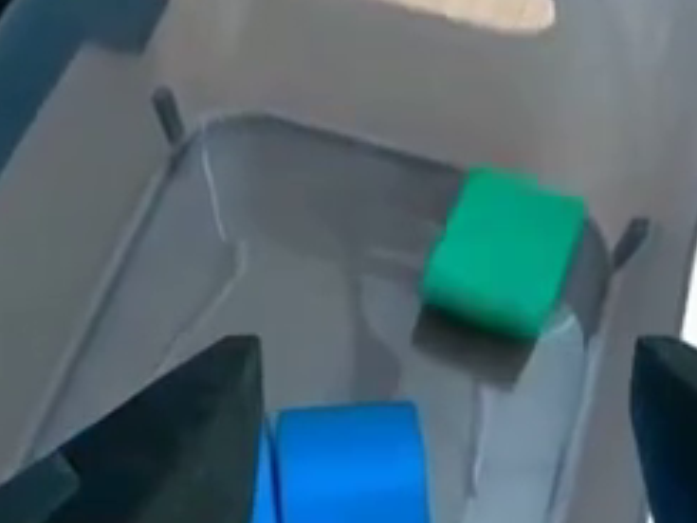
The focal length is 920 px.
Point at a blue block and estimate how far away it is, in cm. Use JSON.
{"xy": [351, 493], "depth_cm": 18.2}
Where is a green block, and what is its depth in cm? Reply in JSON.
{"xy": [504, 251], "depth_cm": 21.0}
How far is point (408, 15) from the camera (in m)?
0.21
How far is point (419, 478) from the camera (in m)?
0.18
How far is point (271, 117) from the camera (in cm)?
25.5
